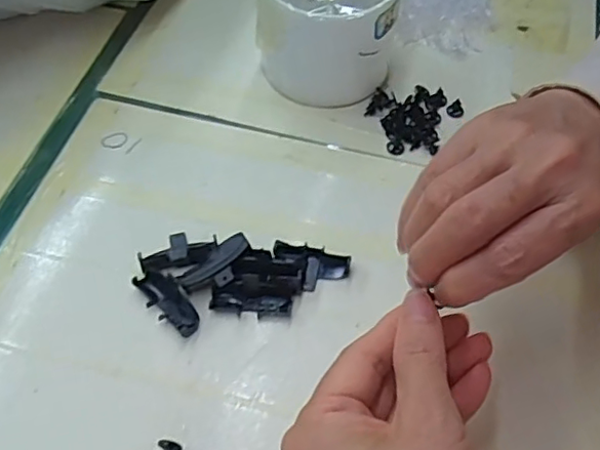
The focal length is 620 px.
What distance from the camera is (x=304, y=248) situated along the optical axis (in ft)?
1.079

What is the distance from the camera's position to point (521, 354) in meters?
0.306

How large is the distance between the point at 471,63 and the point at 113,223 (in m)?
0.262

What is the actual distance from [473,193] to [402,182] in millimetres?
134

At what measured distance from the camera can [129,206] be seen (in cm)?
35.2

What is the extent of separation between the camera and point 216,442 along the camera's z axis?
0.282m

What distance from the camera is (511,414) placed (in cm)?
29.3

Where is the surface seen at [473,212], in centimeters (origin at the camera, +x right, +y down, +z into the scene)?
(6.4, -0.5, 22.4)

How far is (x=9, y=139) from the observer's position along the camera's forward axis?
1.273ft

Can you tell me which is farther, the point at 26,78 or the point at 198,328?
the point at 26,78

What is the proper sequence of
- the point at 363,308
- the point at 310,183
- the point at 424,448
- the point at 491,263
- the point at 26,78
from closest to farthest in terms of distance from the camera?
the point at 424,448 < the point at 491,263 < the point at 363,308 < the point at 310,183 < the point at 26,78

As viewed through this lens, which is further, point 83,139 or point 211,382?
point 83,139

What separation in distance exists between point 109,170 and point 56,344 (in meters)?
0.108

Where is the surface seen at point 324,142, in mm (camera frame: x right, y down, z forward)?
(16, -52, 385)

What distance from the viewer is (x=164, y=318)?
315mm

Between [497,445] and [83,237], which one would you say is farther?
[83,237]

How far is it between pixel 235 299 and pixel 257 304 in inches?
0.47

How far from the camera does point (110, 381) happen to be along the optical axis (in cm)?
30.2

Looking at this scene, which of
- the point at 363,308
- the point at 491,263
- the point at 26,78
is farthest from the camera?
the point at 26,78

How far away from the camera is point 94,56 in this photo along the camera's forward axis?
1.400 ft

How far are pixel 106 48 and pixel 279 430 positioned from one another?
28.9 cm

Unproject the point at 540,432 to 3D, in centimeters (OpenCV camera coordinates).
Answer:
(11.2, 9.6, 28.9)
